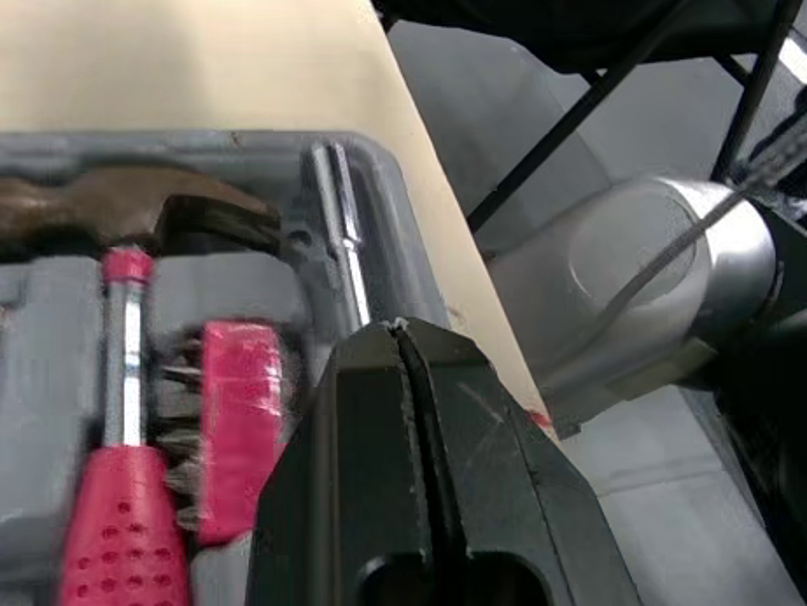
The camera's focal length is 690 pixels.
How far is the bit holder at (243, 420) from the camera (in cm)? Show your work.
Physical size ≈ 4.4 cm
Opposite edges: (237, 538), (248, 323)
Size in the image = √((248 − 237)² + (538 − 323)²) = 215 px
Distance = focal length × physical size ÷ size in the image = 690 × 4.4 ÷ 215 = 14.1 cm
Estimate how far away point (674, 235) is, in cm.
28.8
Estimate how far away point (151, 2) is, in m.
0.245
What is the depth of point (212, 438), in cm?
13.0
